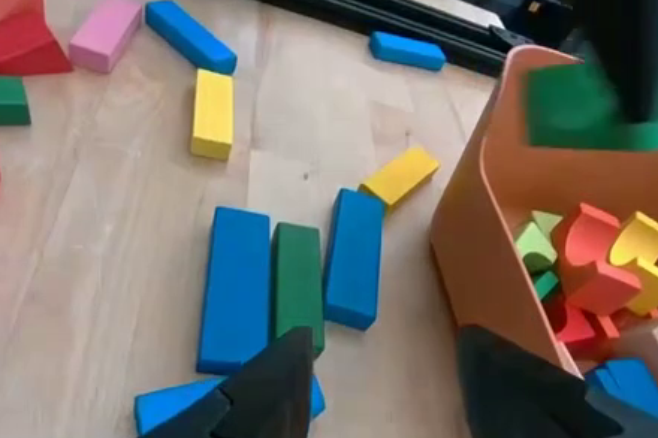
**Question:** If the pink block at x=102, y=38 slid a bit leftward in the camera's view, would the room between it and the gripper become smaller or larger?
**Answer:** larger

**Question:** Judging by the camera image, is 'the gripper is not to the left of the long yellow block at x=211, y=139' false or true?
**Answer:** true

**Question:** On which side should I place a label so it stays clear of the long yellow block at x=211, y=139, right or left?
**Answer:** right

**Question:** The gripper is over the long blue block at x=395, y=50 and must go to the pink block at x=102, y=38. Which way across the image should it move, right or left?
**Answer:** left

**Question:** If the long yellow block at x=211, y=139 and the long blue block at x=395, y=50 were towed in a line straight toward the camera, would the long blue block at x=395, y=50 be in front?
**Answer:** no

